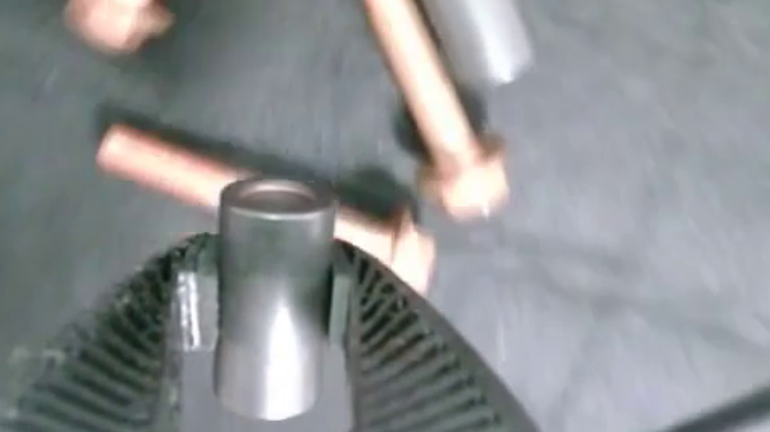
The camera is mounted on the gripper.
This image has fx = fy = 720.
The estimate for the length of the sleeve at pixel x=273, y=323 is 40 millimeters.
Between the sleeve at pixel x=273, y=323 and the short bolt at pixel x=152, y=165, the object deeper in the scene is the short bolt.
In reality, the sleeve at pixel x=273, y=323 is 18 millimeters wide.
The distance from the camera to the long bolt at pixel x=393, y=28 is 150 millimeters.
